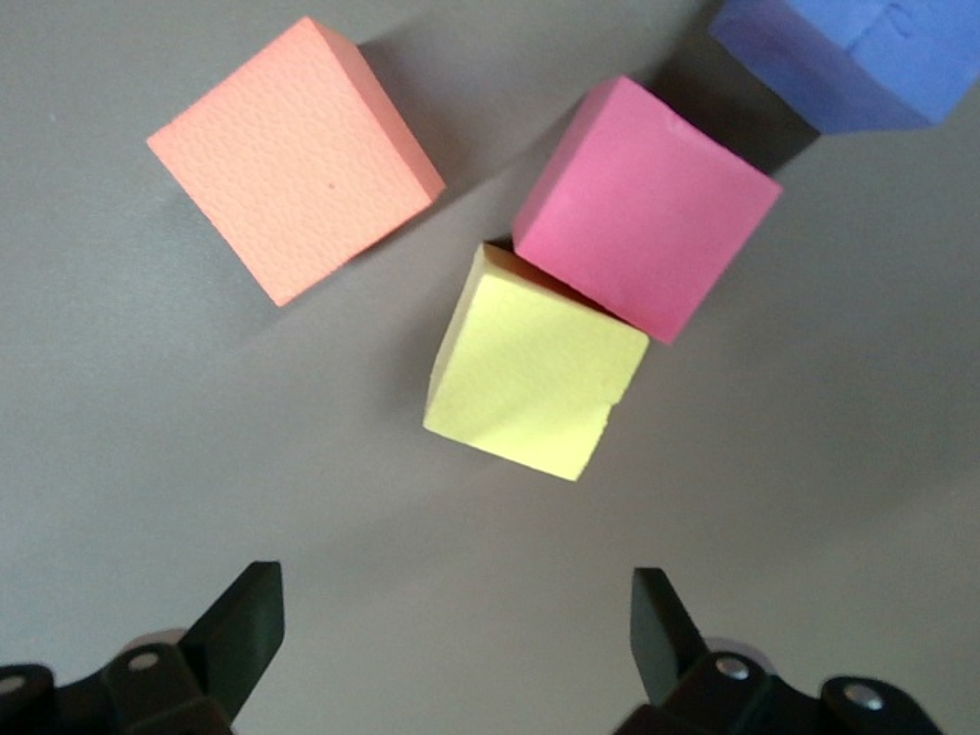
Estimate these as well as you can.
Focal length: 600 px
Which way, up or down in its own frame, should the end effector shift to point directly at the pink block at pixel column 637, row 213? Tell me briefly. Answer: Shift up.
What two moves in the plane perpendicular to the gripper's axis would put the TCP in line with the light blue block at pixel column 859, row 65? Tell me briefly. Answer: Shift 11.4 centimetres right and 14.9 centimetres up.
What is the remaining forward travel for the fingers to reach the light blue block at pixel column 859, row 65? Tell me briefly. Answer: Estimated 1.6 centimetres.
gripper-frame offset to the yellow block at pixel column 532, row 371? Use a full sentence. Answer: It's 2.3 centimetres right, 6.0 centimetres up and 3.7 centimetres forward in the gripper's frame.
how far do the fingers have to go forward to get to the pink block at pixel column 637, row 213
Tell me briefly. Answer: About 2.6 centimetres.
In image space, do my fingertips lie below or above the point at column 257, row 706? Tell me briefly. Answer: In the picture, the fingertips are above the point at column 257, row 706.
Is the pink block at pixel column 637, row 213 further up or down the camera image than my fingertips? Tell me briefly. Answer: In the camera image, the pink block at pixel column 637, row 213 appears further up.
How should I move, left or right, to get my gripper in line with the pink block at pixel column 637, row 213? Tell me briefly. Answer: Right.
